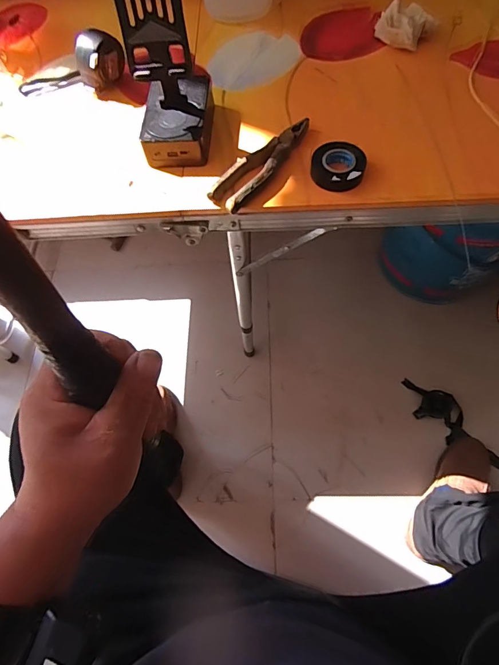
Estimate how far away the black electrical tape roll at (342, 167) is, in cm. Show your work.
Opposite edges: (310, 166), (366, 166)
Real span across the line of sight ≈ 6.6 cm
Apparent span = 366 - 310 = 56 px
Focal length ≈ 390 px
Distance = focal length × real span / apparent span = 390 × 6.6 / 56 = 46.0 cm
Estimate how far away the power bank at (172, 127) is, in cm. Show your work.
Opposite edges: (179, 78), (178, 168)
Real span across the line of sight ≈ 11.2 cm
Apparent span = √((179 - 178)² + (168 - 78)²) = 90 px
Distance = focal length × real span / apparent span = 390 × 11.2 / 90 = 48.5 cm
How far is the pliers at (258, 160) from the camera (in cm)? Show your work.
Opposite edges: (218, 206), (306, 118)
Real span across the line of sight ≈ 15.0 cm
Apparent span = √((306 - 218)² + (206 - 118)²) = 124 px
Distance = focal length × real span / apparent span = 390 × 15.0 / 124 = 47.2 cm
